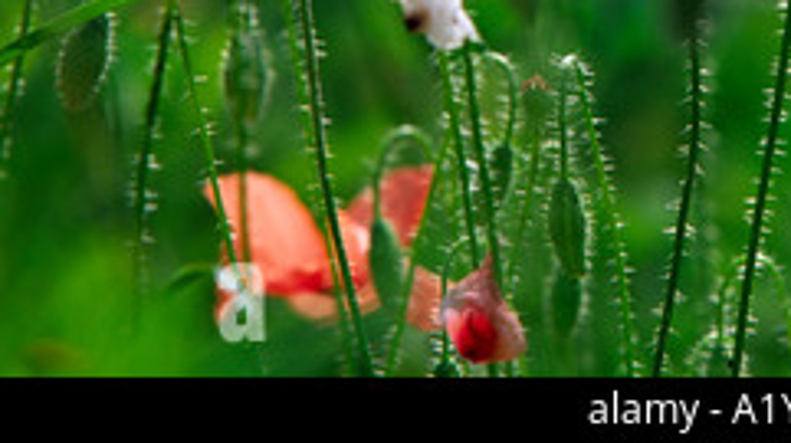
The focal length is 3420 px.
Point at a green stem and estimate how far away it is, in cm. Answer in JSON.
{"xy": [306, 34], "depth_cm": 72.4}
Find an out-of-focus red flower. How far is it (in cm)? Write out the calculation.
Location: (306, 247)
Opposite edges: (208, 198), (438, 280)
Size in the image = √((438 − 208)² + (280 − 198)²) = 244 px
Physical size ≈ 5.7 cm
Depth = focal length × physical size ÷ size in the image = 3420 × 5.7 ÷ 244 = 79.9 cm
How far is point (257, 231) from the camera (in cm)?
79.6
